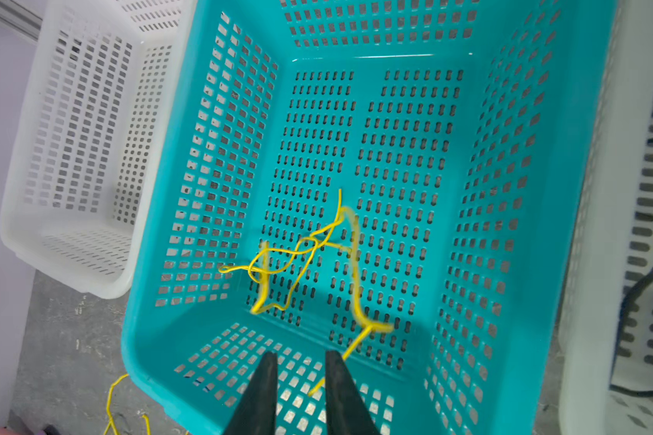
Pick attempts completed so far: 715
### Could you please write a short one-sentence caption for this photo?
A gripper reaches over a plastic basket with a tangle of yellow cord inside.

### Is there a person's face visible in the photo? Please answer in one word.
No

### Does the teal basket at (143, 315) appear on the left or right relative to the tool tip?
left

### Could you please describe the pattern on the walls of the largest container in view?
Rows of small rectangular holes

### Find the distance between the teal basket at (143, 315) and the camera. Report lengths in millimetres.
216

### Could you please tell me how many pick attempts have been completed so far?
715 pick attempts

